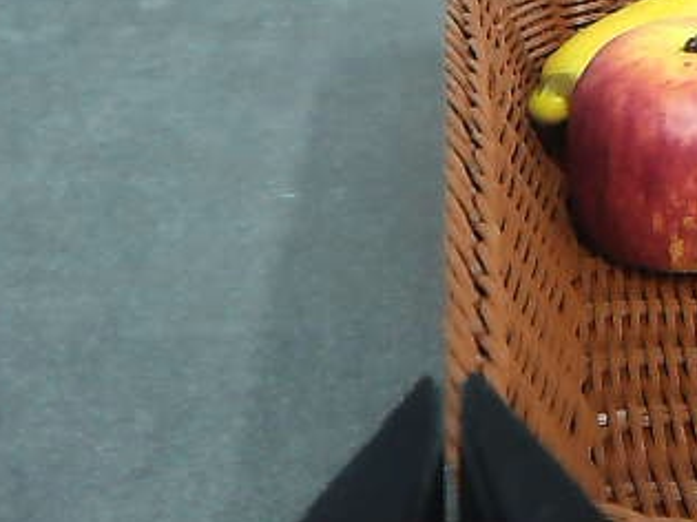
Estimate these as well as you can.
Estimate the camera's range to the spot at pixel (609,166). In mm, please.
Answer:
Estimated at 278 mm.
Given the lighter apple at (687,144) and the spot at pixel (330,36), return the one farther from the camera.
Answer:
The spot at pixel (330,36) is further.
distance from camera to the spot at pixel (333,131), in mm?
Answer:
Looks like 403 mm.
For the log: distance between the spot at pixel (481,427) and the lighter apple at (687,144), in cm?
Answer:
Straight line: 18.0 cm.
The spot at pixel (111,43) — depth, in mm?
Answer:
It's roughly 485 mm from the lens.
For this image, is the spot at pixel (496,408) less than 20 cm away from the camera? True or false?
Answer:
true
